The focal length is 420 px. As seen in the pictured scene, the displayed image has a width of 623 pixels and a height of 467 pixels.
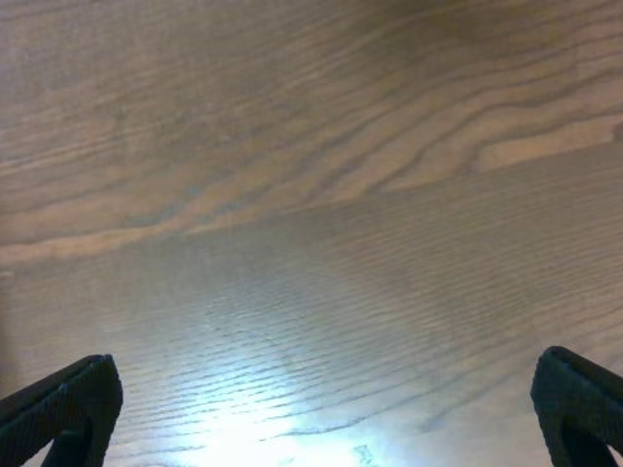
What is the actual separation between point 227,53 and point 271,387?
0.253 m

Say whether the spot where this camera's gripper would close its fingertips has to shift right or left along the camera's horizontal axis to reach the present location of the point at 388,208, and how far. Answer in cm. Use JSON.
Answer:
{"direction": "right", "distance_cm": 5.4}

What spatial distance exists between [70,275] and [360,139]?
24.6 cm

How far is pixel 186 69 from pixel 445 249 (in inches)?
9.32

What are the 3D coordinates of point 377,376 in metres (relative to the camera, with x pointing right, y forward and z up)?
(0.049, 0.311, -0.106)

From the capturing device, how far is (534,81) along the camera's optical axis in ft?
0.973

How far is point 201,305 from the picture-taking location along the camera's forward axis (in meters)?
0.322

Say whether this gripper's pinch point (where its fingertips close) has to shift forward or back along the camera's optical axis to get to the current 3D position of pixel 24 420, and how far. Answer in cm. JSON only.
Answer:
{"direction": "back", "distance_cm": 2.6}

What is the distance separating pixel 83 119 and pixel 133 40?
0.072 metres

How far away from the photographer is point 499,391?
303 mm

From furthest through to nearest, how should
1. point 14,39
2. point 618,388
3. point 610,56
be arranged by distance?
point 14,39
point 610,56
point 618,388

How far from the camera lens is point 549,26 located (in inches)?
11.62

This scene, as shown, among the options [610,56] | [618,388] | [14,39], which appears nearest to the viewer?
[618,388]

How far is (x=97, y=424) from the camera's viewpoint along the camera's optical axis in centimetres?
8.9

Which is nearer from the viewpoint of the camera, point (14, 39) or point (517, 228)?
point (517, 228)

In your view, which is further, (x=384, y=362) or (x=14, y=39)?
(x=14, y=39)

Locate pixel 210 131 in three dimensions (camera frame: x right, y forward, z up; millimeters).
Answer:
(-76, 319, 77)

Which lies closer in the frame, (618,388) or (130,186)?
(618,388)

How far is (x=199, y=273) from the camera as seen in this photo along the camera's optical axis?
322mm

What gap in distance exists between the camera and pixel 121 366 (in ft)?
1.079

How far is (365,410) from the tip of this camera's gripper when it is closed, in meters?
0.241

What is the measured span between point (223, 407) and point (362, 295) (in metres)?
0.137

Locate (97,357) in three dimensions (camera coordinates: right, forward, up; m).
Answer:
(-0.046, 0.091, -0.027)

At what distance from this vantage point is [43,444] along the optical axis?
7.3 cm

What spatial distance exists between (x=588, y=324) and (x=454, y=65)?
0.211 meters

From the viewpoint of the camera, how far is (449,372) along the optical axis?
0.306m

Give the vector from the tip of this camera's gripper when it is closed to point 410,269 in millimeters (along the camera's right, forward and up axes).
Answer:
(70, 212, 8)
